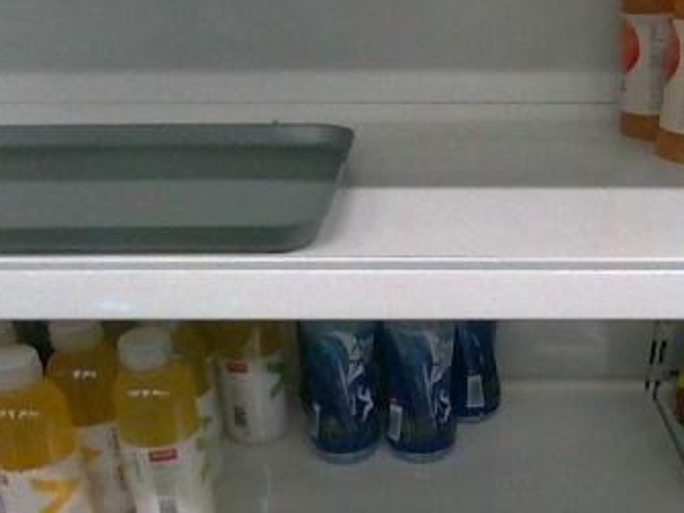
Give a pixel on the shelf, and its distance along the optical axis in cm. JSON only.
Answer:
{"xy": [578, 278], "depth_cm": 46.4}

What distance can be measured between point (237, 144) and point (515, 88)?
26.5 cm

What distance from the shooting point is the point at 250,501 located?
2.432ft

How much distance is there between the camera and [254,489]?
29.94 inches

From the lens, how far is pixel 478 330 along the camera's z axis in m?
0.80

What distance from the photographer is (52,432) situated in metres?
0.64

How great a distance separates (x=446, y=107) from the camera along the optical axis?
0.79 m

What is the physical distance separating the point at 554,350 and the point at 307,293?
1.574 feet

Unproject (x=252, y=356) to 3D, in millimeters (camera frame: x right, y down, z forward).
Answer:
(-84, 96, 786)

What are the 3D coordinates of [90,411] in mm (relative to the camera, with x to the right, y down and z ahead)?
(-203, 127, 679)

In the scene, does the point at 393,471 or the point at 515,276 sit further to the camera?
the point at 393,471

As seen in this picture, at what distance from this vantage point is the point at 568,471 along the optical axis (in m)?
0.76

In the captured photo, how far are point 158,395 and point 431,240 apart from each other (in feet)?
0.88

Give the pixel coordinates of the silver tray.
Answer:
(70,189)

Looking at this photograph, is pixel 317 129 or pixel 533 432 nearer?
pixel 317 129

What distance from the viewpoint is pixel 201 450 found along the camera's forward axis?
68.0 cm

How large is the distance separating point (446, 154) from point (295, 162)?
0.421 ft

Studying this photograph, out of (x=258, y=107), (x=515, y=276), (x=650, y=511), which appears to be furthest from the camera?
(x=258, y=107)

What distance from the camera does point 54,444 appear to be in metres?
0.64
